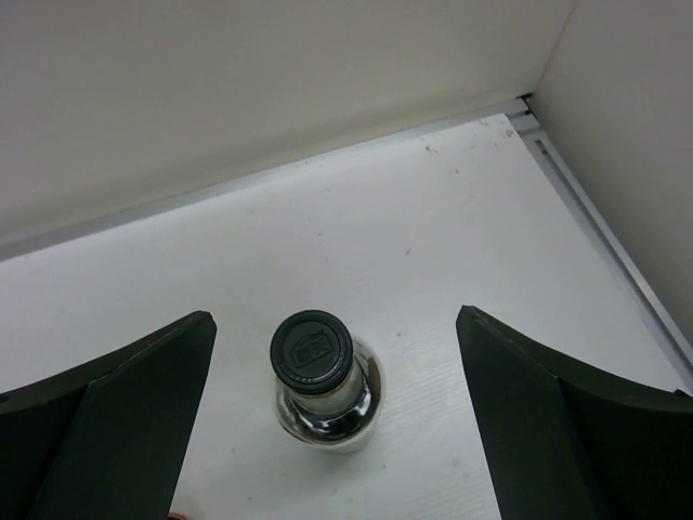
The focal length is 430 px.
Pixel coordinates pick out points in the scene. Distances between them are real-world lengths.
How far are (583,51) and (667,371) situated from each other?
343 mm

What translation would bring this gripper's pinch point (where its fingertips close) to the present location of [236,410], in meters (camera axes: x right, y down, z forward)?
(-0.097, 0.114, 0.238)

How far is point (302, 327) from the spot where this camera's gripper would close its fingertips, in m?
0.017

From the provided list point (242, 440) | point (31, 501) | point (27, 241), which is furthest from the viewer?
point (27, 241)

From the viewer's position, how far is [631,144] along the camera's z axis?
0.440 metres

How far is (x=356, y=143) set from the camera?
20.41 inches

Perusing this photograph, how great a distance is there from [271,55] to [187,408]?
349mm

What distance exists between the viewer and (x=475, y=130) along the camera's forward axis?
1.719 feet

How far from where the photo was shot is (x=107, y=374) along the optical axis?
0.292 ft

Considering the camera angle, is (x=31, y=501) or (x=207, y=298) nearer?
(x=31, y=501)

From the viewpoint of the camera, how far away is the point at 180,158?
461 millimetres

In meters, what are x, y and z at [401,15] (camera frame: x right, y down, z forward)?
(0.049, -0.230, 0.392)

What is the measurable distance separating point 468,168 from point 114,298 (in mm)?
414

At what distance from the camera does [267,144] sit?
1.592 ft

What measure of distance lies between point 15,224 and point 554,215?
59.5 cm

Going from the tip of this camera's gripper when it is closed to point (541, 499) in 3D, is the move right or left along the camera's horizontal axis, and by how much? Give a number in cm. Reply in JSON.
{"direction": "right", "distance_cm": 4.4}

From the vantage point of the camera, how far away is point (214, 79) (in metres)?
0.388

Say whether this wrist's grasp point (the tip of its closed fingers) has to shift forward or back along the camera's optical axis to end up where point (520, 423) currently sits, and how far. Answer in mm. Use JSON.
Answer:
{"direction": "back", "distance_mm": 54}

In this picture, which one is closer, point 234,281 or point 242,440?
point 242,440

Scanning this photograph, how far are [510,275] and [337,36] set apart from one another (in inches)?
11.34

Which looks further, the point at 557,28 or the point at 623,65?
the point at 557,28

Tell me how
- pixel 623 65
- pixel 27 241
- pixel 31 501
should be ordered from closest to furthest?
pixel 31 501 → pixel 623 65 → pixel 27 241

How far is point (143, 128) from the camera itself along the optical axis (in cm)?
40.9

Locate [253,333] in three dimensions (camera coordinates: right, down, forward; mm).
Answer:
(-93, 68, 417)

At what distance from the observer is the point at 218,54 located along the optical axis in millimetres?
367

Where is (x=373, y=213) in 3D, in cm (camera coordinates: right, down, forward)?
(2.7, -5.5, 47.4)

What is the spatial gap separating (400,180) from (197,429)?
0.333 metres
